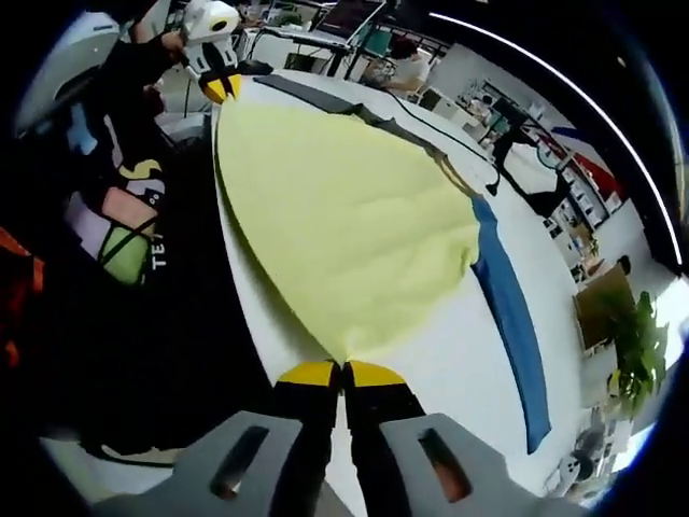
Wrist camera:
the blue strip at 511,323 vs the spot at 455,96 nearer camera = blue strip at 511,323
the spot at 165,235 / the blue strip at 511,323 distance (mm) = 406
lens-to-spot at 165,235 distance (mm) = 163
